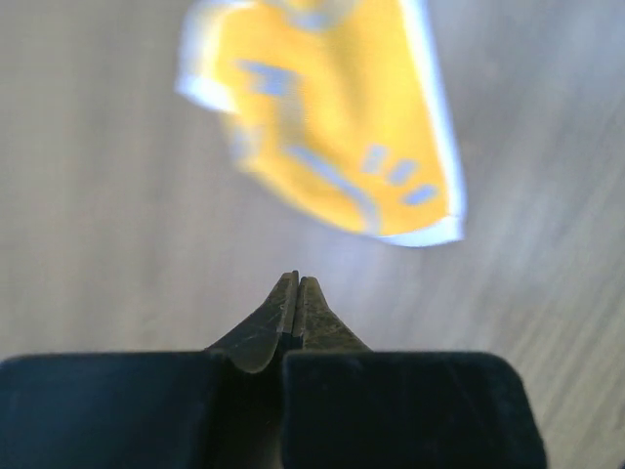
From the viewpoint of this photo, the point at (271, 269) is 0.305 meters away.
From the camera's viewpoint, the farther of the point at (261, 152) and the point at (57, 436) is the point at (261, 152).
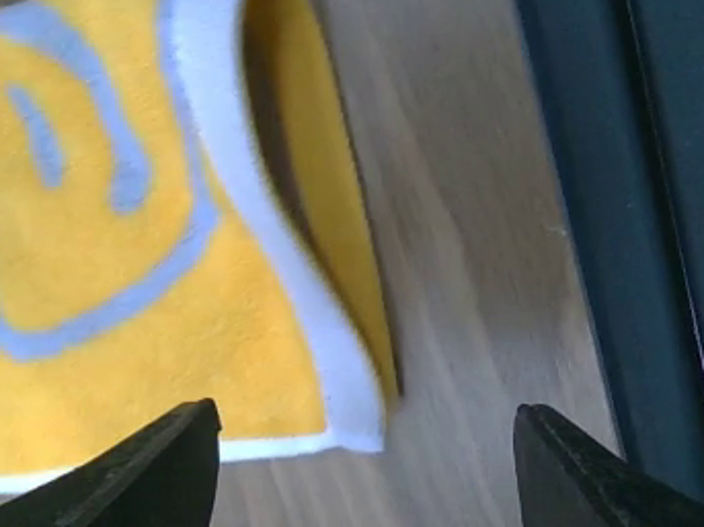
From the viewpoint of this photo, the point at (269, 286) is 0.195 meters away.
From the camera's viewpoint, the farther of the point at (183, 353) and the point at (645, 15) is the point at (183, 353).
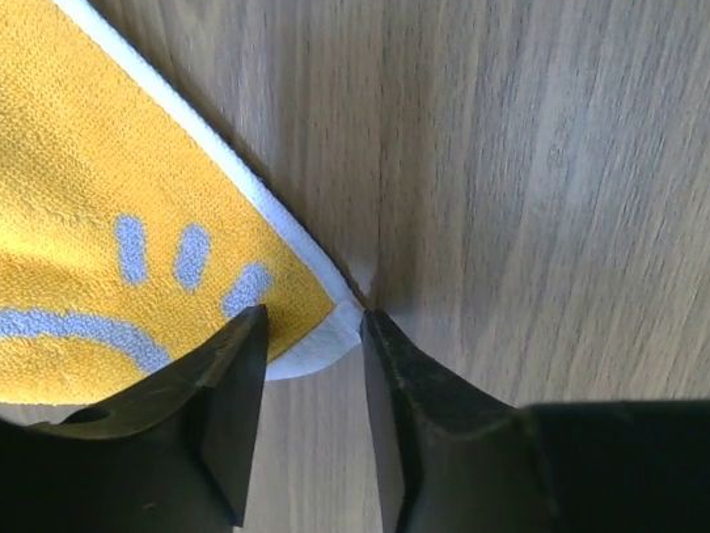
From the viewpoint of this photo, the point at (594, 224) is 0.134 meters away.
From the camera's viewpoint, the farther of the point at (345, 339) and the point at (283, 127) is the point at (345, 339).
